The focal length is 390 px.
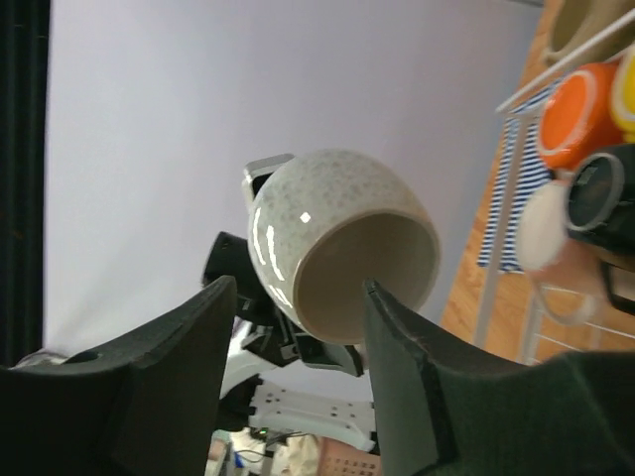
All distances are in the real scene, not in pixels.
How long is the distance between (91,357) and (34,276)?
2778 mm

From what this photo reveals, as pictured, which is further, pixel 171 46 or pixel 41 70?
pixel 41 70

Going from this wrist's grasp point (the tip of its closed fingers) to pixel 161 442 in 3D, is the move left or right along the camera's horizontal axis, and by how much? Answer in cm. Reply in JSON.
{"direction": "left", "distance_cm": 2.5}

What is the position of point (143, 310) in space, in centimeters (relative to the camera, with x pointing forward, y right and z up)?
(94.1, -42.0, -18.5)

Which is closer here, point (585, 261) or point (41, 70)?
point (585, 261)

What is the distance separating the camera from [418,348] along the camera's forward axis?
0.080 m

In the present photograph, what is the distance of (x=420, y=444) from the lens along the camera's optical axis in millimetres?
71

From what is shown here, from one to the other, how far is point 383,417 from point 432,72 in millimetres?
788

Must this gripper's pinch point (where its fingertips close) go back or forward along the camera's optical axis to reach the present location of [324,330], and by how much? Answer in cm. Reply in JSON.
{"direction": "forward", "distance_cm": 3.7}

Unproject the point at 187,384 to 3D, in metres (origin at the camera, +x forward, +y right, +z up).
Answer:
(0.093, -0.031, -0.036)

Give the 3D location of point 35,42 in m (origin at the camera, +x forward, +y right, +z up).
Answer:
(1.968, -1.439, 0.997)

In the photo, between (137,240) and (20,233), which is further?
(20,233)

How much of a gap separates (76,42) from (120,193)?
12.62 inches

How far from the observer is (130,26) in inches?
30.56

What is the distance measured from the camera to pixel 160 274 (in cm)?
91.1

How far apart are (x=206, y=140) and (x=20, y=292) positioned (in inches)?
88.74

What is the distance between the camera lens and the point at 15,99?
2.024 metres

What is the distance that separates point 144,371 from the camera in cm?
7.0

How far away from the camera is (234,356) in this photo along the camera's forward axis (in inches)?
18.03

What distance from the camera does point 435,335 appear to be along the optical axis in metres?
0.089

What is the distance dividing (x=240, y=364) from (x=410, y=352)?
42.9 centimetres

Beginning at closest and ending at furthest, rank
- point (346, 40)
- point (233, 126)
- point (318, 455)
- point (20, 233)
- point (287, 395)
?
1. point (287, 395)
2. point (346, 40)
3. point (233, 126)
4. point (318, 455)
5. point (20, 233)

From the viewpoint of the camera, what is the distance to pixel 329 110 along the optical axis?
2.615ft

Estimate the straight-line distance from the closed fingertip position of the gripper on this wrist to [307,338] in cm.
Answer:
15.1

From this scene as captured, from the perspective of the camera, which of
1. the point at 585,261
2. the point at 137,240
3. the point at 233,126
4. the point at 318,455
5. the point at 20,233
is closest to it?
the point at 585,261

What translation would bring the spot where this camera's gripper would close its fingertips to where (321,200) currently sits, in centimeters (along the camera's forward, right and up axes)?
(1.9, 1.0, 3.5)

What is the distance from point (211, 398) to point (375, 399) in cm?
5.0
